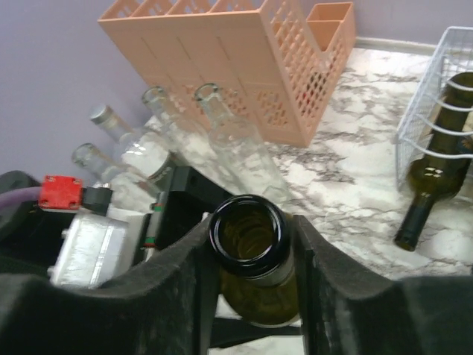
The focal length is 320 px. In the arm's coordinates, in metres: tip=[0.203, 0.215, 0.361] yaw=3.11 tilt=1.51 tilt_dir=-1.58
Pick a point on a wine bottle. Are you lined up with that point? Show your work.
Wine bottle: at (249, 224)
Where the gripper would land, going straight down: (351, 346)
Offset right in the image ≈ 0.001 m
Offset up in the image ≈ -0.009 m, ignoring height (the point only appears above the landing spot because of the viewpoint)
Image right, in the arm's axes = (cos(yaw), sin(yaw)) = (cos(3.11), sin(3.11)) = (-1.000, 0.032)
Image up, in the arm's axes = (-sin(yaw), cos(yaw)) = (-0.032, -1.000)
Move = offset right * image right + offset up * image up = 0.001 * (-1.000, 0.032) + (-0.009) * (-0.032, -1.000) = (-0.001, 0.009) m
Goal = tip + move = (0.203, 0.215) + (-0.001, 0.009) = (0.202, 0.224) m
Distance to move = sqrt((-0.001)^2 + 0.009^2) = 0.009 m
Lined up (within 0.02 m)? 0.009 < 0.02, so yes
